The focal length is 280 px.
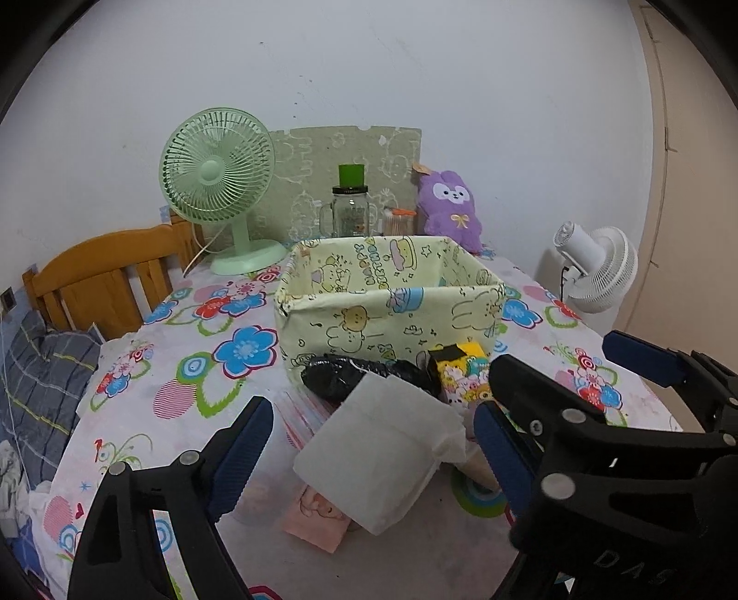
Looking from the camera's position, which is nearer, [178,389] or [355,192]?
[178,389]

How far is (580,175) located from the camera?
0.657 metres

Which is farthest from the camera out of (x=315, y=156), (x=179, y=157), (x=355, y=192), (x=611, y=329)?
(x=611, y=329)

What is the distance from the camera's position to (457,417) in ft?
0.517

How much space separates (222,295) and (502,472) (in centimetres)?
47.1

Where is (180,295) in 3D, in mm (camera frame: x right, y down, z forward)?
(-353, -50, 435)

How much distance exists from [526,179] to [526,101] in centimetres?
24.8

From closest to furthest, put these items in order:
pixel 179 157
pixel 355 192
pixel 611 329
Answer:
pixel 179 157 < pixel 355 192 < pixel 611 329

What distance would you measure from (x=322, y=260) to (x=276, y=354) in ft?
0.418

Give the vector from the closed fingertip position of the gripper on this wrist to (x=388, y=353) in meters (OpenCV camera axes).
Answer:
(0.014, -0.009, 0.114)

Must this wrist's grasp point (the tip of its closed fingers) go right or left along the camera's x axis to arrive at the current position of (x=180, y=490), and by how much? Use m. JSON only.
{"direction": "left", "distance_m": 0.052}

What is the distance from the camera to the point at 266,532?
0.143 metres

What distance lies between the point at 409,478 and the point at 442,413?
43mm

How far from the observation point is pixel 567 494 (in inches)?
1.51

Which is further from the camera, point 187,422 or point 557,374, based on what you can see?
point 557,374

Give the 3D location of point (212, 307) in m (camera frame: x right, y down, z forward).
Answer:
(-0.249, -0.025, 0.393)

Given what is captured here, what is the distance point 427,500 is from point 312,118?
27.96 inches

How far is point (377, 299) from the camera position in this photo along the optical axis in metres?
0.210

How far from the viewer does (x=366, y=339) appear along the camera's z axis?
0.232m

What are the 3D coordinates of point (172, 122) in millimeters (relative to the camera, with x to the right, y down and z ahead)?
(-487, -490, 430)

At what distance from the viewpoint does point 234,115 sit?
0.327 metres

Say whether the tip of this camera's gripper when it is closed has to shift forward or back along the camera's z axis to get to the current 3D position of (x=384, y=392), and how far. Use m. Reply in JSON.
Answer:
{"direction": "forward", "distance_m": 0.045}

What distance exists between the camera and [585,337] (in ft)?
1.058

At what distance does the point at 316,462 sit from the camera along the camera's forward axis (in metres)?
0.152

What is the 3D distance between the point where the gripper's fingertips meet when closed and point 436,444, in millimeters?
50

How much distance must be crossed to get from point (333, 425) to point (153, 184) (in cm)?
75.9
